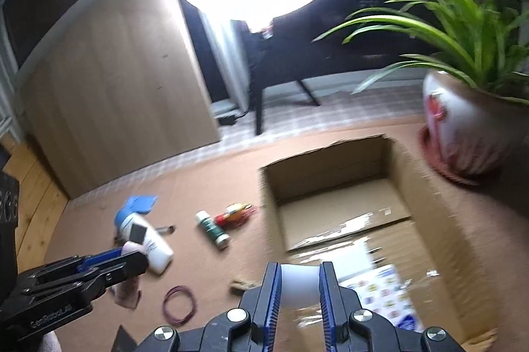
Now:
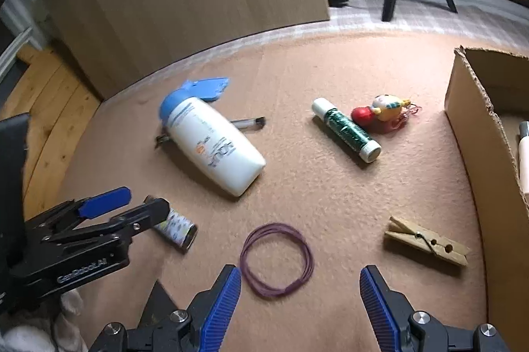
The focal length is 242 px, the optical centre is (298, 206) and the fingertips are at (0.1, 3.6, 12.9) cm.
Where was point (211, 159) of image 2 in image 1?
[145, 252]
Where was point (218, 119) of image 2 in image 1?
[148, 227]
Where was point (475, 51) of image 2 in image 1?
[275, 164]
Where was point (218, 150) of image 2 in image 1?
[148, 247]
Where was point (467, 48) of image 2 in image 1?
[268, 167]
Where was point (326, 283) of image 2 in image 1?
[203, 314]
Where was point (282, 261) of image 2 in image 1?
[183, 305]
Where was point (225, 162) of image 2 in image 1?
[152, 254]
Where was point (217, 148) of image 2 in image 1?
[148, 246]
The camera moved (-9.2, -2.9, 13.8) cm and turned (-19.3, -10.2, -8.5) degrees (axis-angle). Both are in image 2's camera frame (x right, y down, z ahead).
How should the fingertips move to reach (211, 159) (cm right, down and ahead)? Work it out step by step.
Same point in image 1: (145, 252)
Lens distortion: too large to triangulate
Depth ≈ 18.5 cm
Right of the camera ≈ -7.0 cm
Down from the camera ≈ -3.8 cm
Offset = (right, down, depth) − fingertips = (-7.0, -3.8, 18.5) − (0.1, 3.6, 12.9) = (-7.1, -7.4, 5.6) cm
Between the fingers? no
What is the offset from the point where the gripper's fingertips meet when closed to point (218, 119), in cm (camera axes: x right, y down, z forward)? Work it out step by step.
Same point in image 1: (148, 227)
Lens distortion: too large to triangulate
Depth ≈ 19.6 cm
Right of the camera ≈ -7.1 cm
Down from the camera ≈ -7.7 cm
Offset = (right, down, depth) − fingertips = (-7.1, -7.7, 19.6) − (0.1, 3.6, 12.9) = (-7.2, -11.3, 6.7) cm
Between the fingers? no
